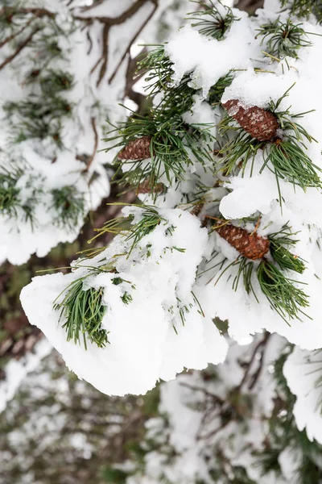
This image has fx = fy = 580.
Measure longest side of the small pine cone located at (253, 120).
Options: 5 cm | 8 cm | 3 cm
5 cm

